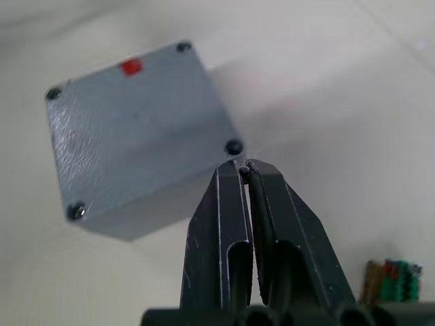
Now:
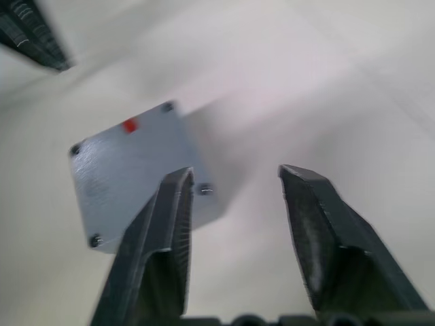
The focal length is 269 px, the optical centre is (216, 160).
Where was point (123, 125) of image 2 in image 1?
[121, 66]
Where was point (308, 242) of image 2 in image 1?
on the gripper
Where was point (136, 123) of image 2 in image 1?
[138, 64]
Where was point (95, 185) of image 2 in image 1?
[79, 139]
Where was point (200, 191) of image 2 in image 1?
[226, 150]
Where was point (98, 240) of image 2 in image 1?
[82, 210]
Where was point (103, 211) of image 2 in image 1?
[90, 173]
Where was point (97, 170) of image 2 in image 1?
[83, 120]
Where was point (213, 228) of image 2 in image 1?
hidden
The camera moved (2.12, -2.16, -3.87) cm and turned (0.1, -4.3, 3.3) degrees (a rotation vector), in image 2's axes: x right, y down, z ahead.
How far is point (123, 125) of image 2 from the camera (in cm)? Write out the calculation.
In image 1: (121, 66)
Lens distortion: small
With the camera's turn undone = (121, 66) rotated by (-0.1, 4.3, -3.3) degrees = (138, 74)
Disparity in y = 74 − 125 = -51 px
Pixels from centre = 74 − 160 = -86 px
Depth = (focal length × move down − pixels from centre × move ahead) ÷ disparity = (269 × (-2.16) − (-86) × (-3.87)) ÷ (-51) = (-581.04 − 332.82) ÷ (-51) = -913.86 ÷ (-51) = 17.9 cm
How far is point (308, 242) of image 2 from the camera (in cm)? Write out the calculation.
In image 1: it moves with the camera, so can't triangulate
Depth ≈ 7.3 cm
